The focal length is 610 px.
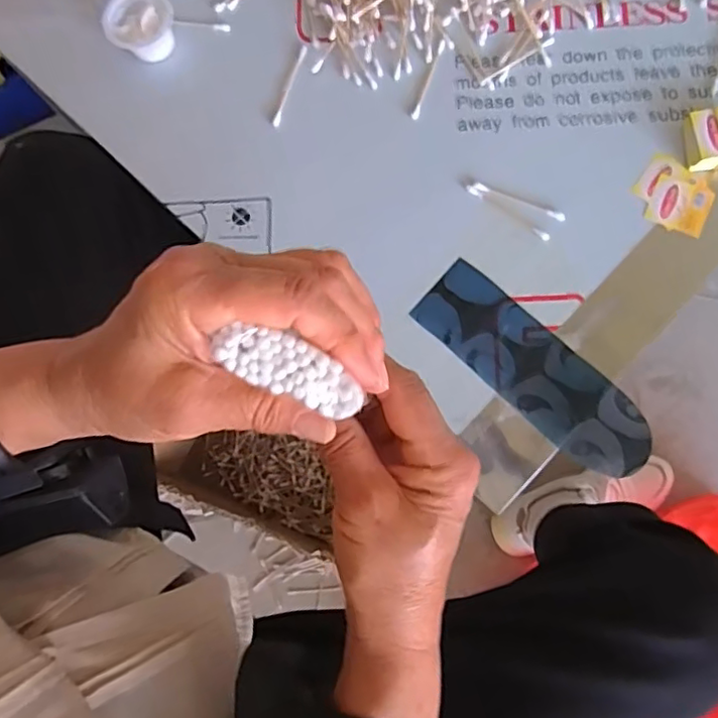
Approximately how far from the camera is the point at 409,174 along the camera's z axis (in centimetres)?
47.8

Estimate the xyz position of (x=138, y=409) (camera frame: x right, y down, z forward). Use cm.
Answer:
(-8.0, 1.9, 22.8)

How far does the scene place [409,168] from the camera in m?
0.478

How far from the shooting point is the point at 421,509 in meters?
0.247

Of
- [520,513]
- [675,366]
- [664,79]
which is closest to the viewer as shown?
[664,79]

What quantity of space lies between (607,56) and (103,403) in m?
0.458

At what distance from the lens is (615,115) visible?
466mm

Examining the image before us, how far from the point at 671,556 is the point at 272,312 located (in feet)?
1.107

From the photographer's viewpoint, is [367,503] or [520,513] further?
[520,513]

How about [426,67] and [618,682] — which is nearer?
[618,682]

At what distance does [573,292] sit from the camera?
0.438 m

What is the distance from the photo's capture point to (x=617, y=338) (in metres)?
0.425

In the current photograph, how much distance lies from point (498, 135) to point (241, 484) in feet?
1.883

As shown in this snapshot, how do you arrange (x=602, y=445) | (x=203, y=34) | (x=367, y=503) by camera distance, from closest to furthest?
(x=367, y=503)
(x=602, y=445)
(x=203, y=34)

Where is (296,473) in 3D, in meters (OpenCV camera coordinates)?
(-0.081, 0.154, 0.815)

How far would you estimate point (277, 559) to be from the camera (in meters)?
0.858

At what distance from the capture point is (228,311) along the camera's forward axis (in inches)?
8.43

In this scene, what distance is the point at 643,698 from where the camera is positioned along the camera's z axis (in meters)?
0.335

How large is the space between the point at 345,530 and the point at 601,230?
318 mm

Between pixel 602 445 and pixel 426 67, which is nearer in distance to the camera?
pixel 602 445

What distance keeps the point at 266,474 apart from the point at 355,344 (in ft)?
2.047

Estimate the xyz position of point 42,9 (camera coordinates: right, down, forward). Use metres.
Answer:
(-0.260, -0.289, 0.534)

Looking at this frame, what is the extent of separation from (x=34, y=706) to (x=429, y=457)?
164 millimetres
